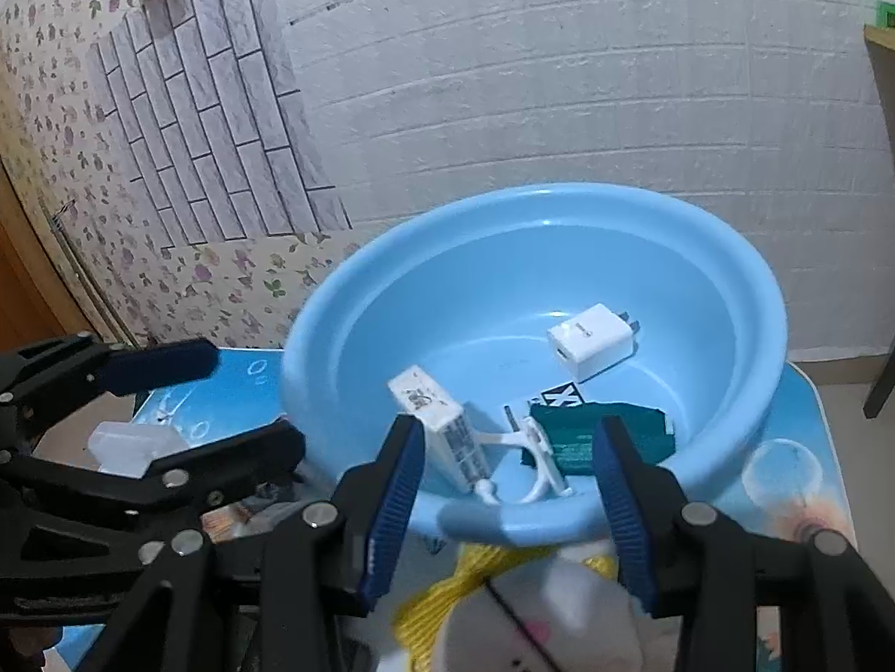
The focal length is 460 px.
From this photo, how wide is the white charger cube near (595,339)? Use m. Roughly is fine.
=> 0.05 m.
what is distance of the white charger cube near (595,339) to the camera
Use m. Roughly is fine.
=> 0.29 m.
